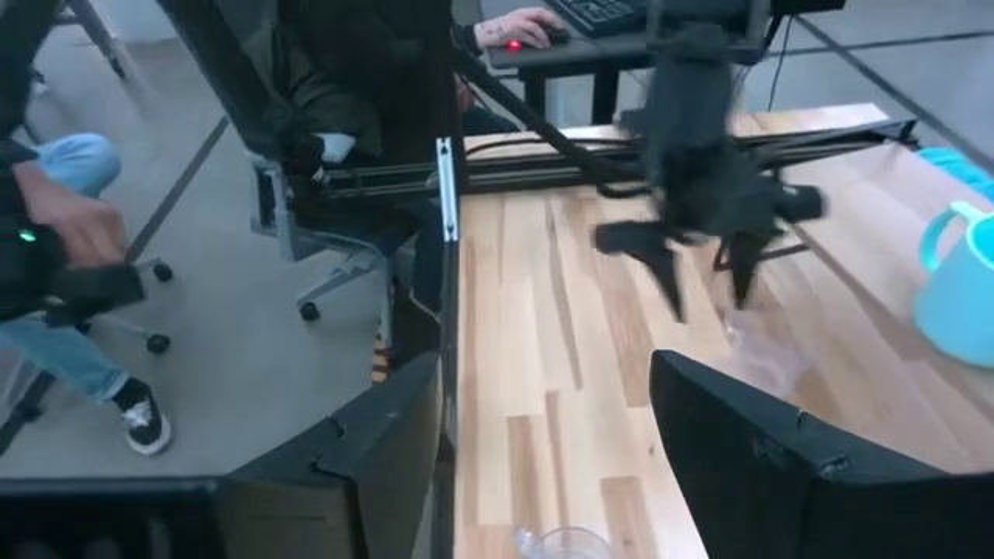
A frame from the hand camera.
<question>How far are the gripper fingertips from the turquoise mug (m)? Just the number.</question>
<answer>0.41</answer>
